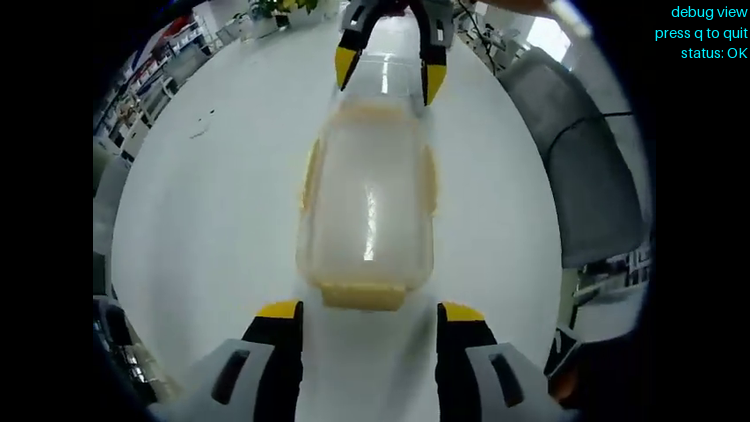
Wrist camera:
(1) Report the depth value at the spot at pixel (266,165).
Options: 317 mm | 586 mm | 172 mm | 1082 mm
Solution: 172 mm
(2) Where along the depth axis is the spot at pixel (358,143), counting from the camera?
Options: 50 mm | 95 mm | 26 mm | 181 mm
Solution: 181 mm
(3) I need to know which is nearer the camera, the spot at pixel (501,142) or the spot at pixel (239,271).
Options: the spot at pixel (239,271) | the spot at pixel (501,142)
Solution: the spot at pixel (239,271)
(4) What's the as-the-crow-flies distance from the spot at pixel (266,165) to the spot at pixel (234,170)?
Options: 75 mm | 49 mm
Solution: 49 mm
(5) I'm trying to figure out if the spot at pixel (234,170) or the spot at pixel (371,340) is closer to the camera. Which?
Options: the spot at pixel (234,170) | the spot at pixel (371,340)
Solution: the spot at pixel (371,340)
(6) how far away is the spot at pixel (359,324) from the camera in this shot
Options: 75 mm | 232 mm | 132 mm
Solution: 132 mm
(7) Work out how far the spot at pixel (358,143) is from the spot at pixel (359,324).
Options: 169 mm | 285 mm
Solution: 169 mm
